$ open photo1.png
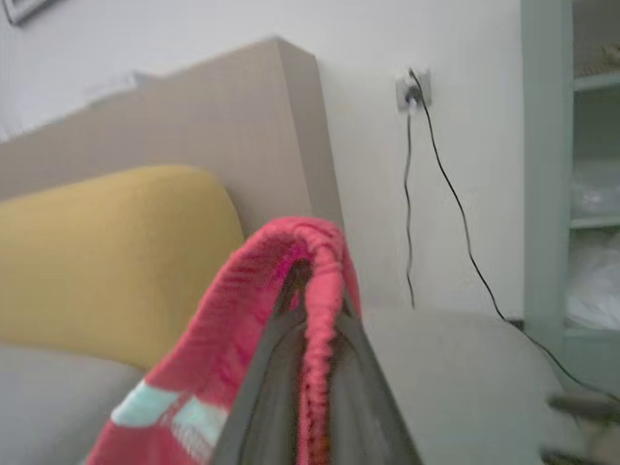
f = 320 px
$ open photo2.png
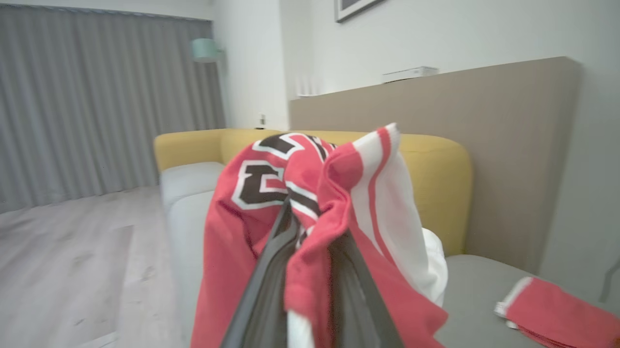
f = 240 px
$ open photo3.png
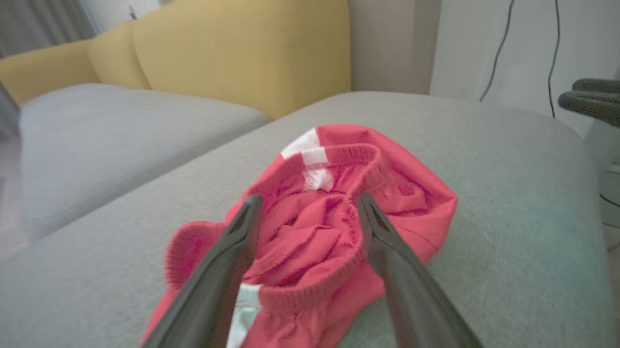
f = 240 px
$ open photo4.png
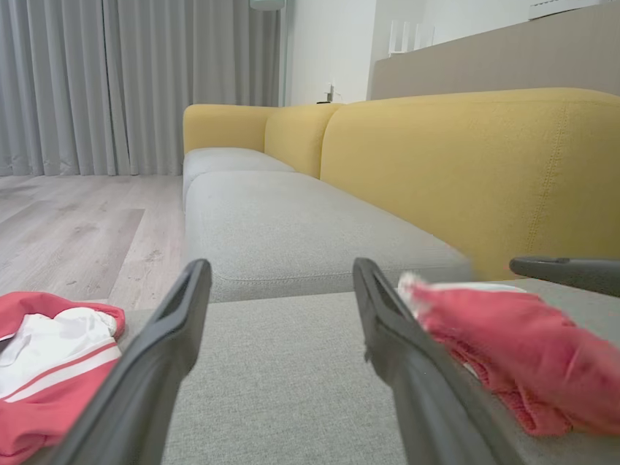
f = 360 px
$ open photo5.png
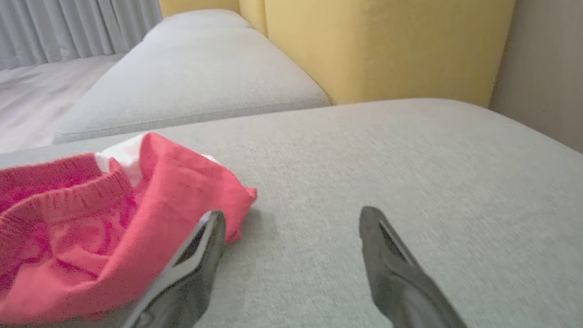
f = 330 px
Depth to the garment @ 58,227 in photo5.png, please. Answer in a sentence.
The camera is 180 mm from the garment @ 58,227 in photo5.png.
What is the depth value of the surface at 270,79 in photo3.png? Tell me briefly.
Maybe 662 mm.
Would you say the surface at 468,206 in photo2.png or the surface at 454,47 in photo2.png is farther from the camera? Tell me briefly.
Farther: the surface at 454,47 in photo2.png
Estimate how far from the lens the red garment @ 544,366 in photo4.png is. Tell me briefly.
Roughly 255 mm from the viewpoint.
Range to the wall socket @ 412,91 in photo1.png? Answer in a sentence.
That's 902 mm.
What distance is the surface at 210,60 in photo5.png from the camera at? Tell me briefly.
Around 879 mm.
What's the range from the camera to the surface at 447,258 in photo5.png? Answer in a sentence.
The camera is 217 mm from the surface at 447,258 in photo5.png.
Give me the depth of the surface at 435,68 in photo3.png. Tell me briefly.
Somewhere near 902 mm.
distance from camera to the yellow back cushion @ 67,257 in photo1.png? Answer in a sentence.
The camera is 627 mm from the yellow back cushion @ 67,257 in photo1.png.
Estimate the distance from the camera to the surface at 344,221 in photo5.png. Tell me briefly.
Maybe 253 mm.
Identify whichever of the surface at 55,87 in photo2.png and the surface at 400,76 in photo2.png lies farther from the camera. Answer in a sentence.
The surface at 55,87 in photo2.png lies farther out.
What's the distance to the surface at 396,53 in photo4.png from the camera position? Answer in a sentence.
The surface at 396,53 in photo4.png sits about 1795 mm away.
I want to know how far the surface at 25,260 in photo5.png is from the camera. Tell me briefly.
Somewhere near 175 mm.
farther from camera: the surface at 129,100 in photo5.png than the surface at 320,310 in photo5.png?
Yep
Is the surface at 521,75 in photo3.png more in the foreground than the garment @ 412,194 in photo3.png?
Nope
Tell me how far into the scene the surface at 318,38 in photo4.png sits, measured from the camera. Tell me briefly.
Close to 2528 mm.
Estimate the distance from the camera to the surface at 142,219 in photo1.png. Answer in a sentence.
The surface at 142,219 in photo1.png sits about 578 mm away.
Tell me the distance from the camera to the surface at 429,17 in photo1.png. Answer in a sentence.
I'd estimate 843 mm.
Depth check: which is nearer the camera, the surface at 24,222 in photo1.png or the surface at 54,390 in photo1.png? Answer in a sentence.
It's the surface at 54,390 in photo1.png.
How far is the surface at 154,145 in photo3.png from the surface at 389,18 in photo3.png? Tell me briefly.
Just about 706 mm.
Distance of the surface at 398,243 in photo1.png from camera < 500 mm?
Nope
